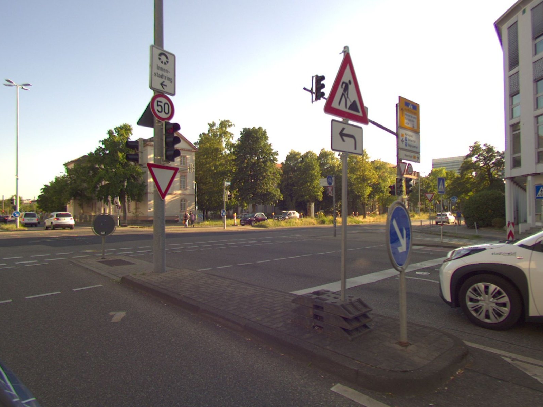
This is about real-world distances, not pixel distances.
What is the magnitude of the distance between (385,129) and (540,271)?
12.7m

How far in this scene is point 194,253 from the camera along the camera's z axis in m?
12.3

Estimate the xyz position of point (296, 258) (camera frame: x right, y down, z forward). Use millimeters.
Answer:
(805, 1703, 10808)

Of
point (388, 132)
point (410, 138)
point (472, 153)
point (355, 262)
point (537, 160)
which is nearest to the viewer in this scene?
point (355, 262)

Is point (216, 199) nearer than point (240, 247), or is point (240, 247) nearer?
point (240, 247)

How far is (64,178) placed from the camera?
71.8m

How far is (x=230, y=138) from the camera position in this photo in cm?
6229

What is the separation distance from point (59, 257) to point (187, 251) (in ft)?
13.5

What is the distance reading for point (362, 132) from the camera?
376cm

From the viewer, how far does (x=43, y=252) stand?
40.2 ft

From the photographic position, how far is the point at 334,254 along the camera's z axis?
39.7ft

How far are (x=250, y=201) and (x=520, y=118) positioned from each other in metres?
39.2

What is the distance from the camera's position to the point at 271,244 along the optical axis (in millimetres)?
16119

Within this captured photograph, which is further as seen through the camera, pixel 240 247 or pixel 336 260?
pixel 240 247

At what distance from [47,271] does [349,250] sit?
10049 mm

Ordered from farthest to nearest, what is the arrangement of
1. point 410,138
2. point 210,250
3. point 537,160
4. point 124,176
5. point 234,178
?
point 234,178 → point 124,176 → point 537,160 → point 410,138 → point 210,250

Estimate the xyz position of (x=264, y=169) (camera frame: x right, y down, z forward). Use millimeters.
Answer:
(-1135, -5724, 57910)

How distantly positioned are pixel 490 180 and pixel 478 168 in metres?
2.15

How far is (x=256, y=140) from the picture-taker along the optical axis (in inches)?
2297

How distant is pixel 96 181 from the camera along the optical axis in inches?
1954

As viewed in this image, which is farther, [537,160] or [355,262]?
[537,160]

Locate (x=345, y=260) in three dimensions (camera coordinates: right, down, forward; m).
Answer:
(2.29, 1.71, 10.45)

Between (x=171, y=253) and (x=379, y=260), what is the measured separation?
7.08 meters
